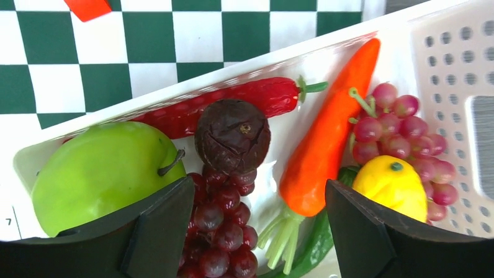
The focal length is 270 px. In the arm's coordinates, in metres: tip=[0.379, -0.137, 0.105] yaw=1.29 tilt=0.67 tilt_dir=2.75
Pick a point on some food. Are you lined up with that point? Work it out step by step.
Food: pixel (323, 143)
Where the gripper would land if it went straight down: (254, 170)
Offset right in the picture ≈ 0.054 m
Offset up in the picture ≈ 0.011 m
Picture right, in the arm's axes = (cos(yaw), sin(yaw)) = (cos(1.29), sin(1.29)) = (0.277, 0.961)
Picture up, in the arm's axes = (-sin(yaw), cos(yaw)) = (-0.961, 0.277)
Move = offset right × picture right + offset up × picture up = 0.054 × (0.277, 0.961) + 0.011 × (-0.961, 0.277) = (0.004, 0.055) m
Target = tip + move = (0.379, -0.137) + (0.004, 0.055) = (0.383, -0.082) m
Distance to move = √(0.004² + 0.055²) = 0.055 m
Lined up (within 0.02 m)? 0.055 ≥ 0.02, so no
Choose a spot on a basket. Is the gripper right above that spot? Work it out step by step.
Basket: pixel (459, 68)
Where the gripper would land if it went straight down: (254, 170)
Offset right in the picture ≈ 0.142 m
Offset up in the picture ≈ 0.066 m
Picture right, in the arm's axes = (cos(yaw), sin(yaw)) = (cos(1.29), sin(1.29)) = (0.277, 0.961)
Picture up, in the arm's axes = (-sin(yaw), cos(yaw)) = (-0.961, 0.277)
Move = offset right × picture right + offset up × picture up = 0.142 × (0.277, 0.961) + 0.066 × (-0.961, 0.277) = (-0.024, 0.155) m
Target = tip + move = (0.379, -0.137) + (-0.024, 0.155) = (0.355, 0.018) m
Distance to move = √((-0.024)² + 0.155²) = 0.157 m
Lined up (within 0.02 m)? 0.157 ≥ 0.02, so no
